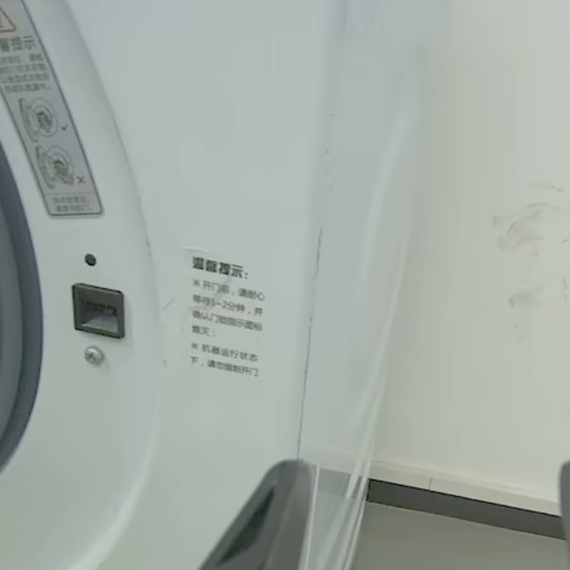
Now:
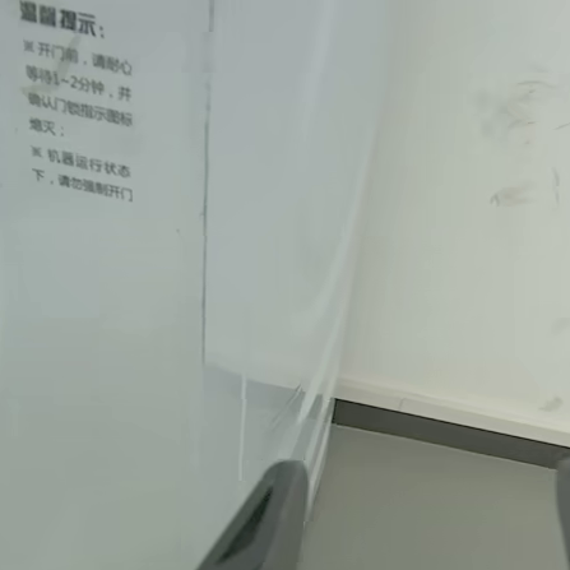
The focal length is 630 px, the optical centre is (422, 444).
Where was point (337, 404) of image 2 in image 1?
[371, 484]
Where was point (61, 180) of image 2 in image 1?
[209, 363]
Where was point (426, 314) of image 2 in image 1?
[451, 402]
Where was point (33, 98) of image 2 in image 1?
[196, 314]
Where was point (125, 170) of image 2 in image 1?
[254, 357]
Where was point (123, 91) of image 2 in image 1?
[257, 310]
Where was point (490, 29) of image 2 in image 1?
[502, 164]
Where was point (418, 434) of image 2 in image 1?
[445, 510]
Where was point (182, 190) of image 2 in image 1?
[291, 368]
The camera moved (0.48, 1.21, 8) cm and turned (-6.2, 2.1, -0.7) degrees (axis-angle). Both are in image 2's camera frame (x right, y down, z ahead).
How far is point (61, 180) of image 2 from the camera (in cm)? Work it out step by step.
Same point in image 1: (209, 363)
Lens distortion: small
Corrected for the turn = (209, 363) rotated by (6.2, -2.1, 0.7) degrees = (180, 288)
Disparity in x = 180 - 61 = 119 px
Pixels from centre = 180 - 422 = -242 px
Depth = (focal length * move right - pixels from centre * move ahead) / disparity = (630 * 0.48 - (-242) * 8) / 119 = (302.4 - (-1936)) / 119 = 2238.4 / 119 = 18.8 cm
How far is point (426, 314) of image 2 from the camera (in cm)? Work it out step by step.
Same point in image 1: (451, 402)
Lens distortion: small
Corrected for the turn = (451, 402) rotated by (6.2, -2.1, 0.7) degrees = (429, 333)
Disparity in y = 333 - 314 = 19 px
Pixels from centre = 333 - 444 = -111 px
Depth = (focal length * move down - pixels from centre * move ahead) / disparity = (630 * 1.21 - (-111) * 8) / 19 = (762.3 - (-888)) / 19 = 1650.3 / 19 = 86.9 cm
